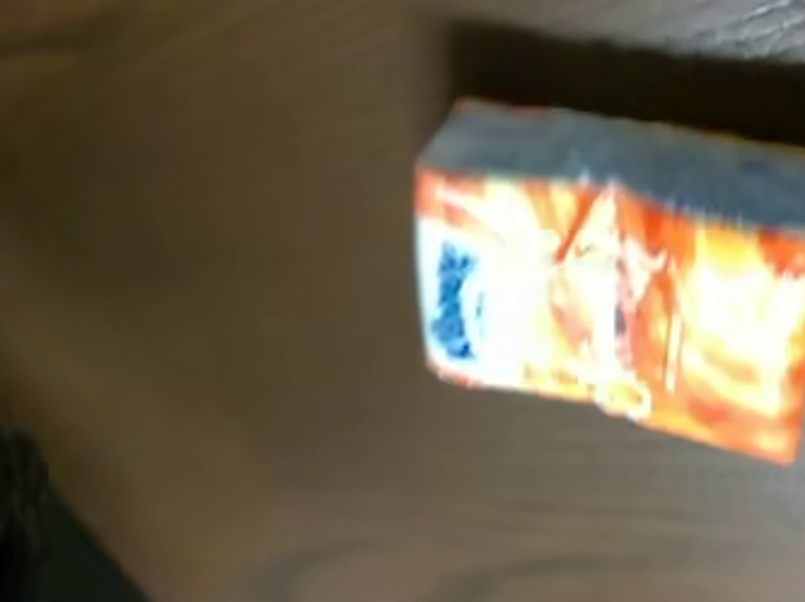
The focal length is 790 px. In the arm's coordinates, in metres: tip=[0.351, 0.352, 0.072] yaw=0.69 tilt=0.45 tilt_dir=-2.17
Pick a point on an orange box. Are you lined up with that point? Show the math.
Orange box: pixel (634, 305)
Where the gripper would land: (554, 263)
Gap right in the image ≈ 0.014 m
Gap up in the image ≈ -0.005 m
Image right, in the arm's axes = (cos(yaw), sin(yaw)) = (cos(0.69), sin(0.69)) = (0.771, 0.637)
Image up, in the arm's axes = (-sin(yaw), cos(yaw)) = (-0.637, 0.771)
Move = gap right × image right + gap up × image up = 0.014 × (0.771, 0.637) + (-0.005) × (-0.637, 0.771) = (0.014, 0.005) m
Target = tip + move = (0.351, 0.352) + (0.014, 0.005) = (0.365, 0.357) m
Length of the move = √(0.014² + 0.005²) = 0.015 m
Lined up (within 0.02 m)? 0.015 < 0.02, so yes
